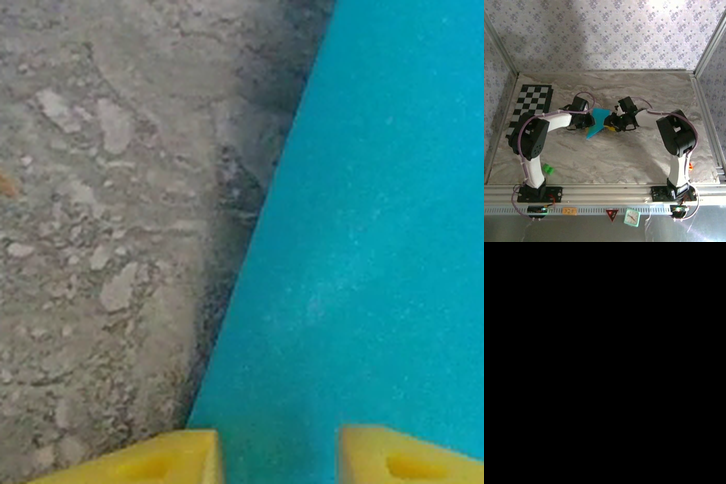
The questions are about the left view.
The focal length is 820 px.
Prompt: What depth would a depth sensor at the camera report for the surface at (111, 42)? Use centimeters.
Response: 8.0 cm

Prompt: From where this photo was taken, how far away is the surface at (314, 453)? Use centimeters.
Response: 9.9 cm

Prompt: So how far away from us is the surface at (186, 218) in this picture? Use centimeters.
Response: 8.8 cm

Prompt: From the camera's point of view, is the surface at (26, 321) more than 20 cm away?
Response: No

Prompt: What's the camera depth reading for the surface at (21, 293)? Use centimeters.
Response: 8.2 cm

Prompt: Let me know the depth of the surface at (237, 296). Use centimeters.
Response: 9.1 cm

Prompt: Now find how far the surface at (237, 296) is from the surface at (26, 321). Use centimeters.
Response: 2.3 cm

